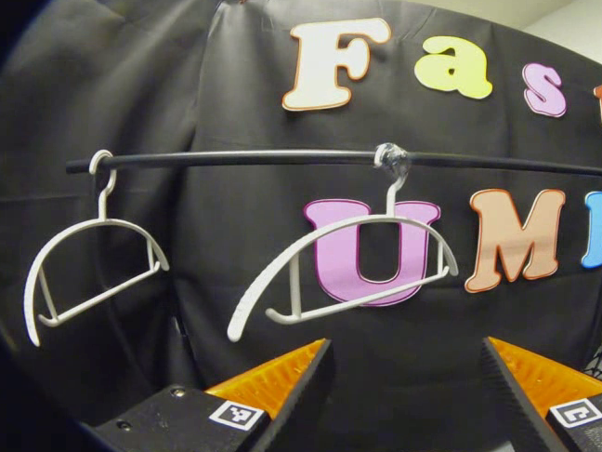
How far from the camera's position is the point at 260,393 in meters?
0.103

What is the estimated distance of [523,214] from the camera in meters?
0.610

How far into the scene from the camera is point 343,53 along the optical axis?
62.6cm

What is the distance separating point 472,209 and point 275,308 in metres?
0.545

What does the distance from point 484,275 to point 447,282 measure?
10.0 cm

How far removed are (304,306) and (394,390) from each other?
37.8 cm

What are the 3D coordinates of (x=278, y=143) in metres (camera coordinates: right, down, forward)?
(-0.061, -0.208, 0.659)

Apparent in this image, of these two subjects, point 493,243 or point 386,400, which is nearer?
point 493,243

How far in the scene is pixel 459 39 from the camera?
0.597 metres

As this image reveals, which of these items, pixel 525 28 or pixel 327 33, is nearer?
pixel 327 33

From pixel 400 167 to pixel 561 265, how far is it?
73.2cm

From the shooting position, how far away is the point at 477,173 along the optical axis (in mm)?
616

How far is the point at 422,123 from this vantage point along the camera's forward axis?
24.43 inches

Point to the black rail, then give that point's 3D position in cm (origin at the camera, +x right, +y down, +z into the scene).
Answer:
(343,159), at (4.2, -7.9, 30.2)

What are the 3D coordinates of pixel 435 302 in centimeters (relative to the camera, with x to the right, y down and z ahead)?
(31.5, 22.1, 65.1)

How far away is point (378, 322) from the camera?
2.179 ft

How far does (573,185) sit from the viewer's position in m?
0.586

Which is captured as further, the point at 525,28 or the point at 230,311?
the point at 525,28
